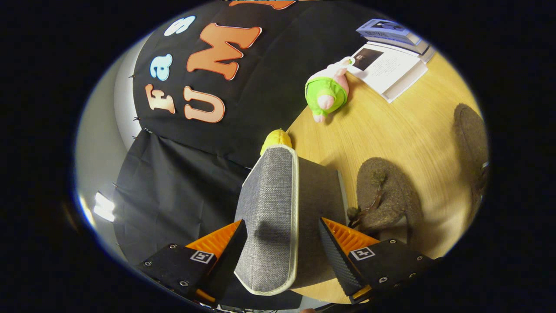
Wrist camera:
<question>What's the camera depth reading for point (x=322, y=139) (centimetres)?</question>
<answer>42</answer>
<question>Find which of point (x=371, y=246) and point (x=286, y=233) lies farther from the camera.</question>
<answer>point (x=286, y=233)</answer>
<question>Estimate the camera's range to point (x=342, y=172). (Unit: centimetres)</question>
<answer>30</answer>
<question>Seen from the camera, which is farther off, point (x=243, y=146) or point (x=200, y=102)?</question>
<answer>point (x=243, y=146)</answer>
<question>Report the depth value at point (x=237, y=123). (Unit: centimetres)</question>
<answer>84</answer>
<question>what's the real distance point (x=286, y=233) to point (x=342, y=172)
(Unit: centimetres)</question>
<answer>22</answer>
